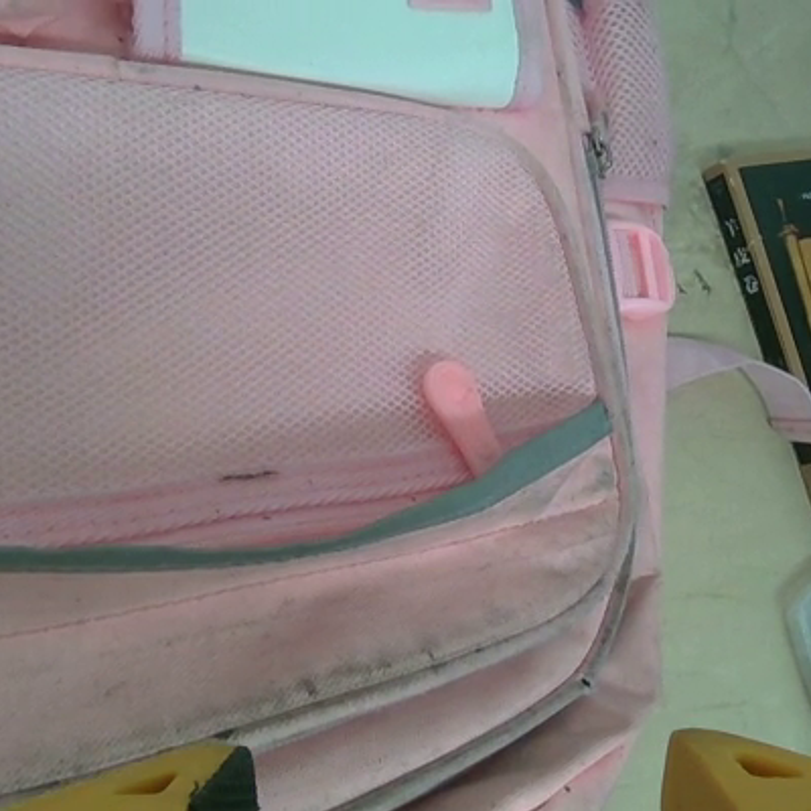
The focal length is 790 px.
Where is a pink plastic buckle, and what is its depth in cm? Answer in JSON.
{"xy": [641, 262], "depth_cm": 27.8}
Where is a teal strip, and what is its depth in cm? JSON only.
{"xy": [556, 447], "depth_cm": 20.3}
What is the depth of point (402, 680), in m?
0.17
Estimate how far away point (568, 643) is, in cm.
21.0
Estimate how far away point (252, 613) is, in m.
0.16
